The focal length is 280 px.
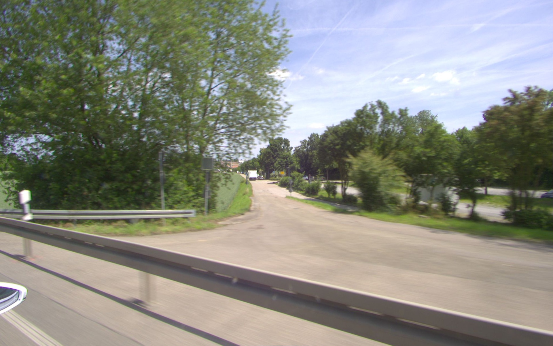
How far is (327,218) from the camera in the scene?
48.1 ft

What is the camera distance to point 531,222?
19028mm

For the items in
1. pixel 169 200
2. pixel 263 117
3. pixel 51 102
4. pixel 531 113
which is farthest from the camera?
pixel 531 113

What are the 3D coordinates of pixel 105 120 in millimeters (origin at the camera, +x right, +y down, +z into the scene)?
(-6849, -2217, 11310)

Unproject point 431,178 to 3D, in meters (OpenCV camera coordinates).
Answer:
(13.25, 0.03, 24.25)

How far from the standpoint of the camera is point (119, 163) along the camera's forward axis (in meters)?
12.5

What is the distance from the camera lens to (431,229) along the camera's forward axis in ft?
38.5

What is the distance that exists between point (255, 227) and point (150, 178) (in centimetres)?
567

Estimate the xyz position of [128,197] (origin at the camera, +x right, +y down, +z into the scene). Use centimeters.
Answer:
(-653, 82, 1248)

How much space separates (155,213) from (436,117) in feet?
254

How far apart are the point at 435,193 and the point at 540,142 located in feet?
27.3

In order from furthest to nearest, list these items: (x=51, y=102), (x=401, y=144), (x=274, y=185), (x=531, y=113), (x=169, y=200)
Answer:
(x=274, y=185) > (x=401, y=144) > (x=531, y=113) > (x=169, y=200) > (x=51, y=102)

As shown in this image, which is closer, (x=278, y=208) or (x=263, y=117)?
(x=263, y=117)

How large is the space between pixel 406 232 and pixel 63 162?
46.7 feet

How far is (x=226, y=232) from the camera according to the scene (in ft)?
35.0

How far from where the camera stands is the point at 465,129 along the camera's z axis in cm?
6873

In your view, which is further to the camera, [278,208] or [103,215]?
[278,208]

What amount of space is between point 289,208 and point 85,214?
550 inches

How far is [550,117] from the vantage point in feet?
59.2

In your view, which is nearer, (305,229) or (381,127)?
(305,229)

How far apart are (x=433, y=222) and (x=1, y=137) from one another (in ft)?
71.5

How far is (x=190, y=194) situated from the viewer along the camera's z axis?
48.4 ft

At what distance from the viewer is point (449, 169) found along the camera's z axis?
80.1 ft
